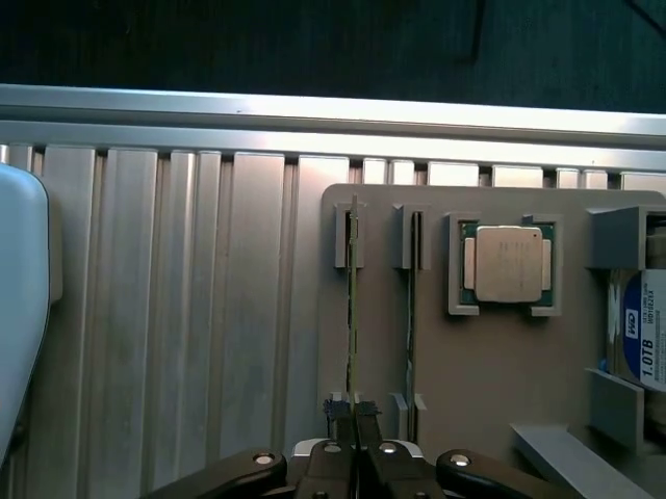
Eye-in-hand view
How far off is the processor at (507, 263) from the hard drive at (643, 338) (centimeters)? I get 7.5 cm.
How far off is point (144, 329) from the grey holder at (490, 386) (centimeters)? I get 21.3 cm.
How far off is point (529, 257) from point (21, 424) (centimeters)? I get 31.9 cm.
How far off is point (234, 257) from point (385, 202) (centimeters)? I get 9.8 cm.
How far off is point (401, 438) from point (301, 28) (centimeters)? I get 114.8 cm.
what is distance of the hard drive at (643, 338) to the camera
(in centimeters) 20.8 cm from the camera.
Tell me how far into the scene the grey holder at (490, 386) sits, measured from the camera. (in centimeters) Depth: 24.2 cm.
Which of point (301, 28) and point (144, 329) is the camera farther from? The more distant is point (301, 28).
